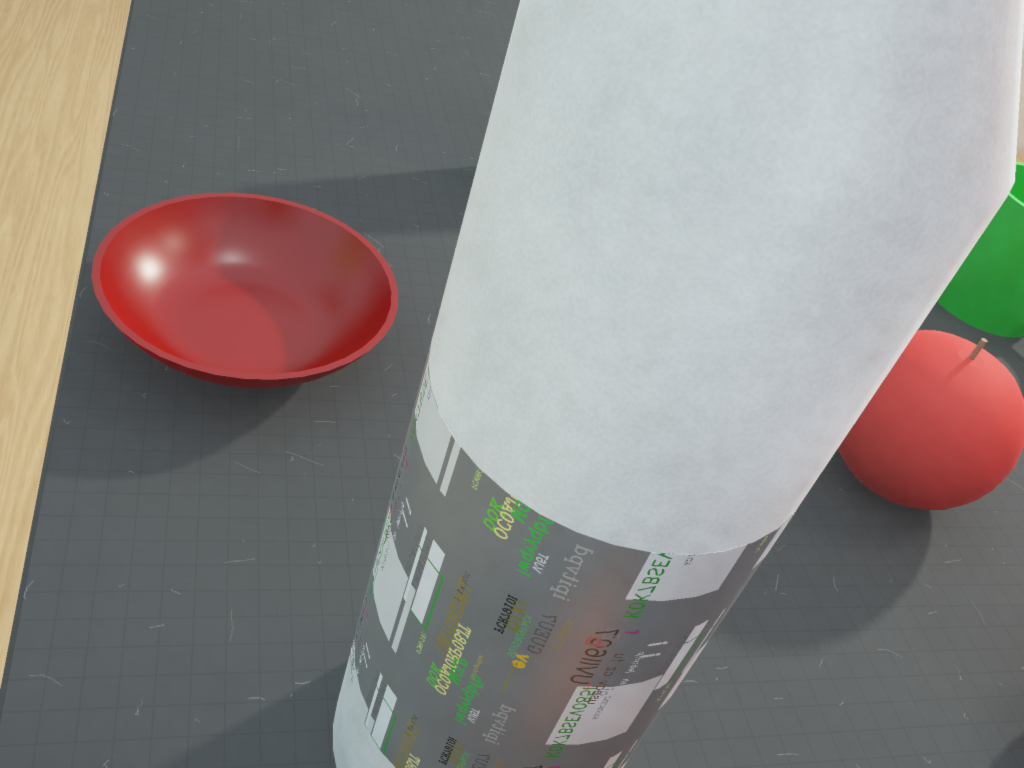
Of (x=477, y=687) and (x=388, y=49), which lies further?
(x=388, y=49)

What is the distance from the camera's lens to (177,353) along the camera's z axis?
407 mm

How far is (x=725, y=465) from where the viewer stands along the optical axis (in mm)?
176

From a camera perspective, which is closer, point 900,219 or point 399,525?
point 900,219

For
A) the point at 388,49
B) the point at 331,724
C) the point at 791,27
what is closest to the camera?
the point at 791,27

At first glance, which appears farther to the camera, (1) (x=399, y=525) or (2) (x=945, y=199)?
(1) (x=399, y=525)

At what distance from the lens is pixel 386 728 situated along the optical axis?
0.864 feet

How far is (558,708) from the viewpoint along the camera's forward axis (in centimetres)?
22.8

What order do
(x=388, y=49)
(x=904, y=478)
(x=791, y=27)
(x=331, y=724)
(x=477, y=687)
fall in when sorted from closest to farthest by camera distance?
(x=791, y=27) < (x=477, y=687) < (x=331, y=724) < (x=904, y=478) < (x=388, y=49)

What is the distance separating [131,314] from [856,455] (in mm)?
310

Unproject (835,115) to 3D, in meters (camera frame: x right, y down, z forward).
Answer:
(0.044, -0.036, 0.137)

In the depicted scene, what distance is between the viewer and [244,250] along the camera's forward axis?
45.9 centimetres

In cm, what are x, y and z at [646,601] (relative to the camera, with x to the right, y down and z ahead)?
(2.7, 4.4, 20.2)

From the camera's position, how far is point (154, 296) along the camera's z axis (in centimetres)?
42.7

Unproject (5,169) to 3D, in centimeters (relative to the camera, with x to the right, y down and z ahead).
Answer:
(-94.6, -40.1, 188.5)

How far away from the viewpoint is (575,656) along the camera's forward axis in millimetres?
214

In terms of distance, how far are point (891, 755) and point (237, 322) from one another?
0.31 metres

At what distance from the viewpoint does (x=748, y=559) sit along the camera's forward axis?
0.21 metres

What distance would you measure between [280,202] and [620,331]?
333 mm

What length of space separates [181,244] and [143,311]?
0.144 feet

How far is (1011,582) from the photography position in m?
0.44

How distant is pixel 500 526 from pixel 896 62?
0.11 m

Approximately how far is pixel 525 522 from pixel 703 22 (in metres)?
0.10
